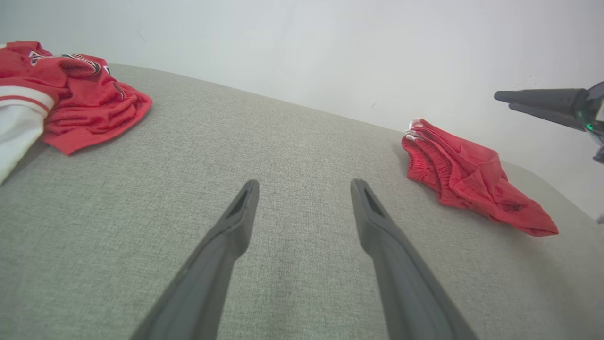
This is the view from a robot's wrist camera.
Query: I need to know: is point (395, 275) nearer the camera than point (227, 317) is? Reply YES or NO.
Result: YES
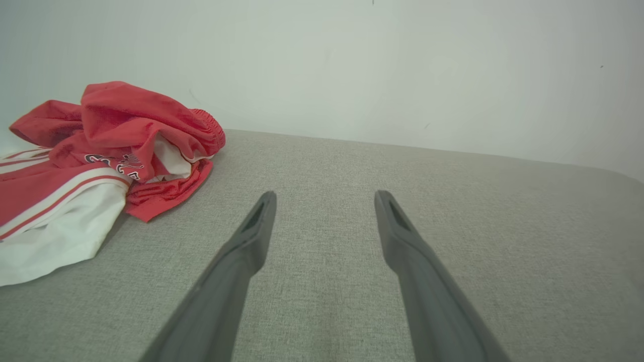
Query: I need to know: is point (92, 201) nearer the camera than point (482, 60) is? Reply YES or NO.
Result: YES
